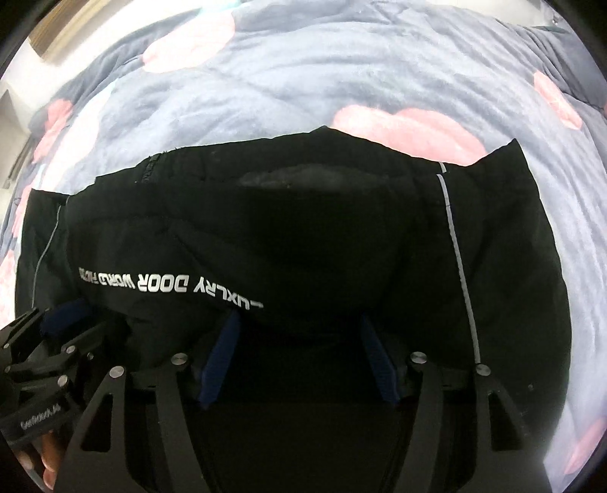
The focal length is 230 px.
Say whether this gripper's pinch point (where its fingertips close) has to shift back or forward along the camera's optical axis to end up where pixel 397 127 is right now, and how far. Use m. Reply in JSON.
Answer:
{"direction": "forward", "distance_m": 0.028}

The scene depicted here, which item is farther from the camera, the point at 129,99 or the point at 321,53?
the point at 129,99

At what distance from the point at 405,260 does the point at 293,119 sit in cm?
14.4

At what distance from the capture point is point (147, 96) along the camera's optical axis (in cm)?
22.9

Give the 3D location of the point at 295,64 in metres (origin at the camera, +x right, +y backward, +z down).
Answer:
(-0.008, -0.198, -0.207)

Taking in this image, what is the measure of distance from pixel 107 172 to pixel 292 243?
0.267m

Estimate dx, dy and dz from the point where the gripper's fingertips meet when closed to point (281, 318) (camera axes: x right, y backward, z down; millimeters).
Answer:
(-12, 15, -4)

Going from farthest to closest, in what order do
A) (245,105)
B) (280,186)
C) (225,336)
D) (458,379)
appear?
(245,105) → (280,186) → (225,336) → (458,379)

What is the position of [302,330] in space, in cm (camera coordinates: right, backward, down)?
(0.0, -11.3, 3.9)

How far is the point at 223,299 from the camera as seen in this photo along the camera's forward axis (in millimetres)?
115

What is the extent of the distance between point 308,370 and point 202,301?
65 mm

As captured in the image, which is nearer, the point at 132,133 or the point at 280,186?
the point at 280,186

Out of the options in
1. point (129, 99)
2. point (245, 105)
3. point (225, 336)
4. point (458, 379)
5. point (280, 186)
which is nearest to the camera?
point (458, 379)

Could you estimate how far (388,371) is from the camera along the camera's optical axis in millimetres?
72

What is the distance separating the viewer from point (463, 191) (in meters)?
0.120

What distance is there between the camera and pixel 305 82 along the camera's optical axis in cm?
18.7

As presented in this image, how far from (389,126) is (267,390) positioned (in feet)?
0.644

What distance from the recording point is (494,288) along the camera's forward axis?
101 millimetres

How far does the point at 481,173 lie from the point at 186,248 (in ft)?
0.650

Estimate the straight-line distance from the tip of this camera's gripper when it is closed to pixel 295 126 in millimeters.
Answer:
145

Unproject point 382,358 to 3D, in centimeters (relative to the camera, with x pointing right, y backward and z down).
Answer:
(3.0, -7.8, 4.0)

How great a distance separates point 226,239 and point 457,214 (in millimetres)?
133

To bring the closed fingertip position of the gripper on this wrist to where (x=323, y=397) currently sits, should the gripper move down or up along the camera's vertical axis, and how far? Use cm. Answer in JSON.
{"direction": "down", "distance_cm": 3.3}

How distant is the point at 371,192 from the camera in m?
0.113

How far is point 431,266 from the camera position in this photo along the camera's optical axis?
11.2cm

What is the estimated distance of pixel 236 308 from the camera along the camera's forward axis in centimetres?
11.5
